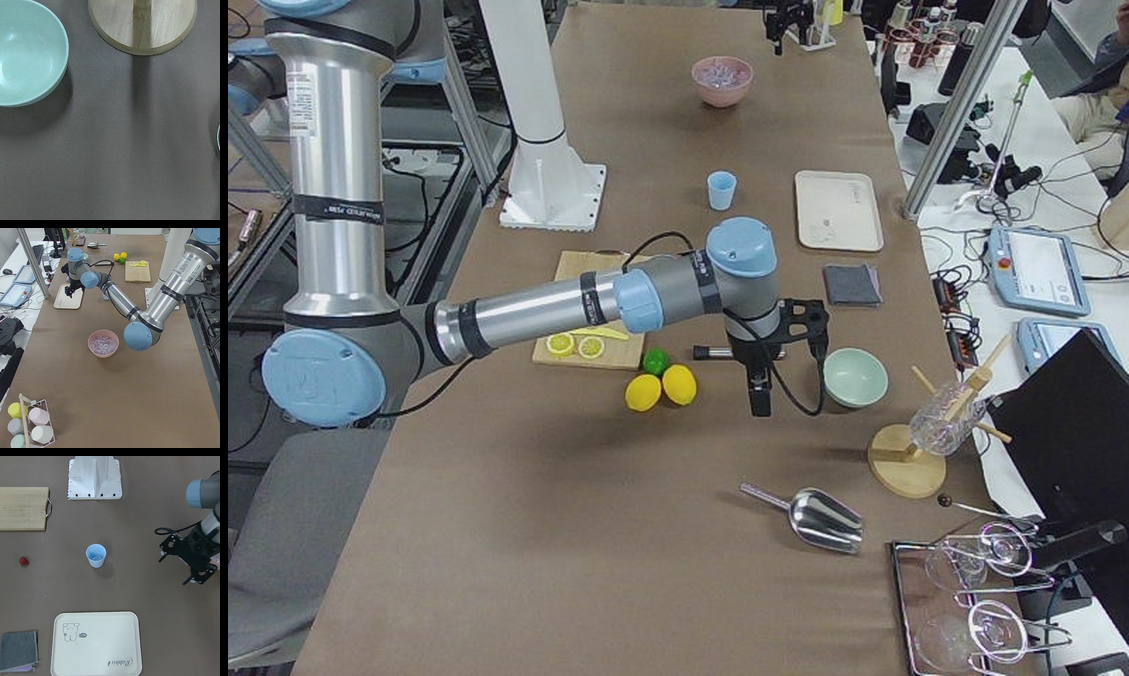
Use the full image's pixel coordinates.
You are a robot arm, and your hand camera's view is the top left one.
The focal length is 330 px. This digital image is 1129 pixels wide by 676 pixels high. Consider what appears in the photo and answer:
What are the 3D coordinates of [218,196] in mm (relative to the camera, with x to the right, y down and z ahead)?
(134, 107, 394)

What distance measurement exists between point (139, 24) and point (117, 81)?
3.27 inches

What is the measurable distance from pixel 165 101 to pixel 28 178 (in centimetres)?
19.7

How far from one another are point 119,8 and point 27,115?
187mm

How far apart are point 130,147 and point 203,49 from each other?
0.169 m

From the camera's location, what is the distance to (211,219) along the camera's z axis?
0.387 meters

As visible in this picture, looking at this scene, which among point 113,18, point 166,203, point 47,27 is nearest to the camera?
point 166,203

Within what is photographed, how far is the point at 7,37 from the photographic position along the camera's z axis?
1.481ft

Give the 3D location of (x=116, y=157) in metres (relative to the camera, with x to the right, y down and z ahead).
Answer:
(0.008, 0.059, 0.416)

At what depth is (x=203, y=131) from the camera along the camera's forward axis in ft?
1.371

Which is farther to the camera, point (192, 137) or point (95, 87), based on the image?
point (95, 87)

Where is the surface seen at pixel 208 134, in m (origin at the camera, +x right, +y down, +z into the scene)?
(0.127, 0.031, 0.416)

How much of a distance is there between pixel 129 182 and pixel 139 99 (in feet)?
0.353

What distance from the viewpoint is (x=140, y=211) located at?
396 millimetres

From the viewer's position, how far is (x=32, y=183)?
414 millimetres

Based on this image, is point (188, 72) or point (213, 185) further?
point (188, 72)

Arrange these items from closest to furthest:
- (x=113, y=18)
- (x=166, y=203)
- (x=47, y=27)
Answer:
1. (x=166, y=203)
2. (x=47, y=27)
3. (x=113, y=18)

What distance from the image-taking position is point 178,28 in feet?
1.471

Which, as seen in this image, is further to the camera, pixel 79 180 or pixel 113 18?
pixel 113 18

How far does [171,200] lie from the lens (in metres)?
0.397

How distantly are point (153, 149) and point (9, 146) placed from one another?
178mm

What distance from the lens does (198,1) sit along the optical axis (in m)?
0.469

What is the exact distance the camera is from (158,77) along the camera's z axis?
44.2cm
